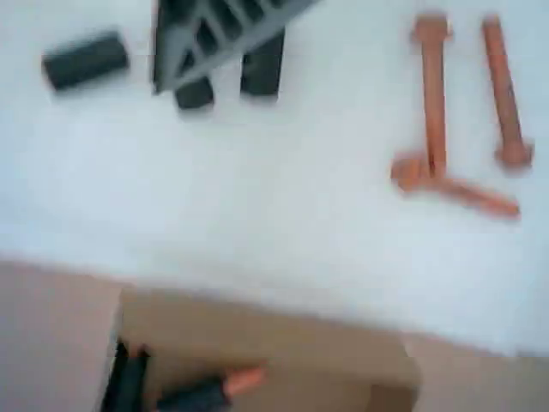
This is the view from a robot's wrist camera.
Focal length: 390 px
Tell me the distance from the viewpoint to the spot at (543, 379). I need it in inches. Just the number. 12.6
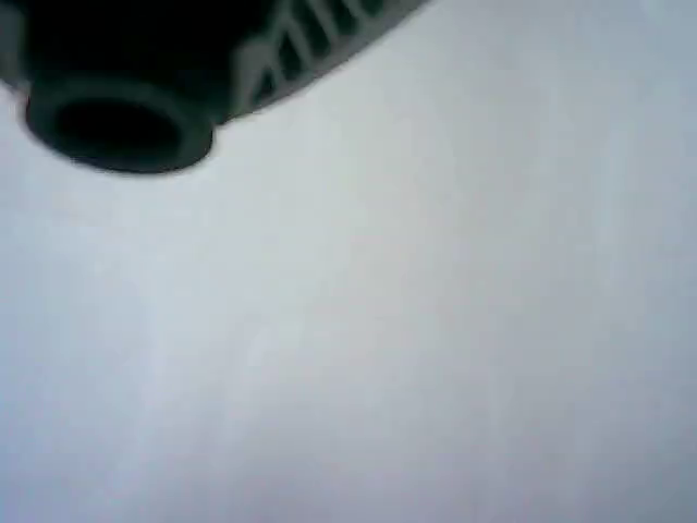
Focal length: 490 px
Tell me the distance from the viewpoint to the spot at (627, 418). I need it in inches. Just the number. 9.4
